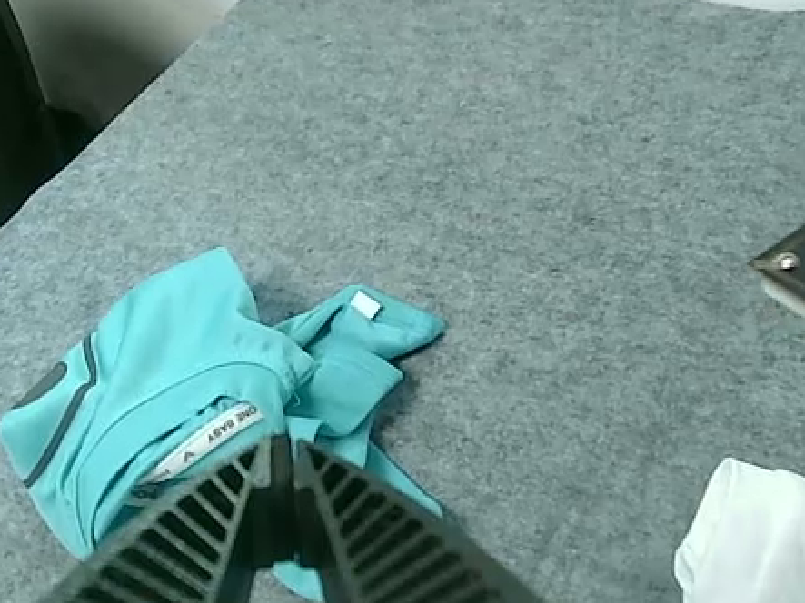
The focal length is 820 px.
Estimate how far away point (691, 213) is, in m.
0.409
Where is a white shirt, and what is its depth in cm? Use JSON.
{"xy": [798, 580], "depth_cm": 28.2}
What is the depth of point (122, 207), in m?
0.492
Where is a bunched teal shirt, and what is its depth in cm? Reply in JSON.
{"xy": [182, 400], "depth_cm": 34.5}
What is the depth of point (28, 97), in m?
0.636
